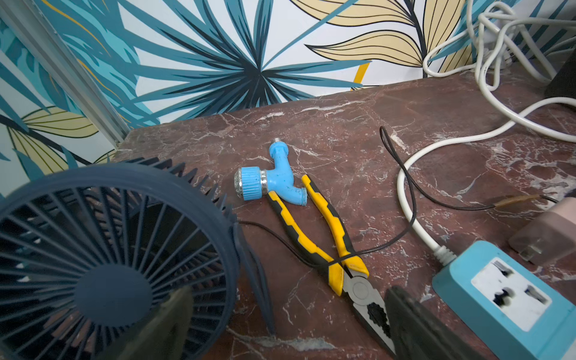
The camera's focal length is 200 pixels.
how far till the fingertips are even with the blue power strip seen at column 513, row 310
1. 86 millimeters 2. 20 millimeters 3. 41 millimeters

2. 20 millimeters

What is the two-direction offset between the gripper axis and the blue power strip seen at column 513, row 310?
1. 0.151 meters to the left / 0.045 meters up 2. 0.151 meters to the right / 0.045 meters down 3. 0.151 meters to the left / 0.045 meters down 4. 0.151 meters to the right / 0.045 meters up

2. 0.151 meters to the right / 0.045 meters down

